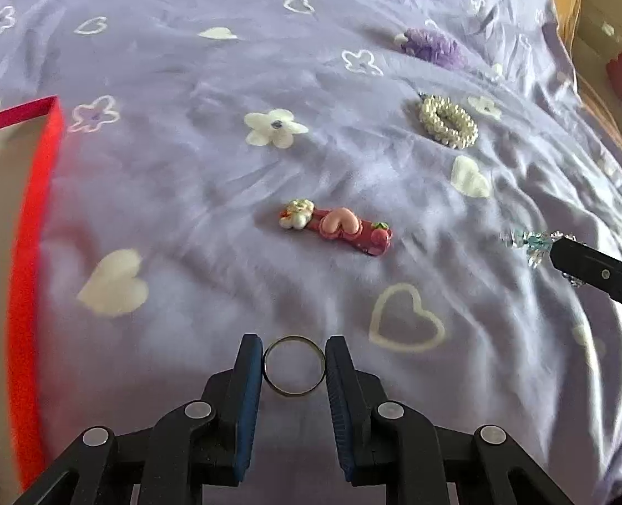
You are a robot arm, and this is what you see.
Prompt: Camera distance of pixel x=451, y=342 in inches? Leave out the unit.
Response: 5.9

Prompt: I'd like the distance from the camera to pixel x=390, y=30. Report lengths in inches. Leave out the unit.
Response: 14.8

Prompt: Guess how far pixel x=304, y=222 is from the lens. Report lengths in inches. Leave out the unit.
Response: 7.0

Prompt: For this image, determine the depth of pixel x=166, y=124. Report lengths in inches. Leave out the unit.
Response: 8.2

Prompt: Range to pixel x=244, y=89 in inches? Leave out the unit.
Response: 9.4

